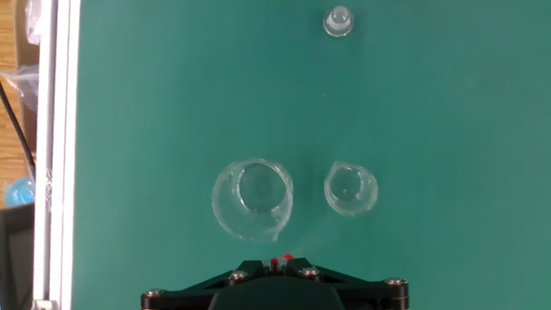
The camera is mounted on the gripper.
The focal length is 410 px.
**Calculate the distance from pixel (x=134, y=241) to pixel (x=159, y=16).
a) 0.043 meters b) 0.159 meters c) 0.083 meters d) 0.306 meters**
d

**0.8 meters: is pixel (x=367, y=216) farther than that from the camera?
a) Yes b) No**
b

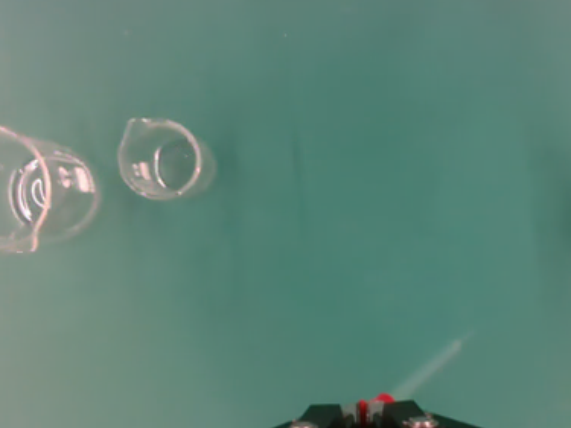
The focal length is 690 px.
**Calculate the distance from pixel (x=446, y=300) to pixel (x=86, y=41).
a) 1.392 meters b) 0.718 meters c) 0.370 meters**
c

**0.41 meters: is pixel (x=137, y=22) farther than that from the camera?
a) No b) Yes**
b

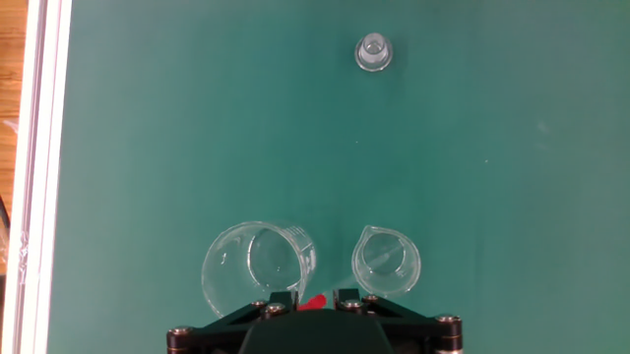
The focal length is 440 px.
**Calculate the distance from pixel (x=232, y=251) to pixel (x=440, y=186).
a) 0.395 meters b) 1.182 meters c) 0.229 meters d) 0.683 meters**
c

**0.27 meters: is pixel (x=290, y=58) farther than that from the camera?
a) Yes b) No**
a

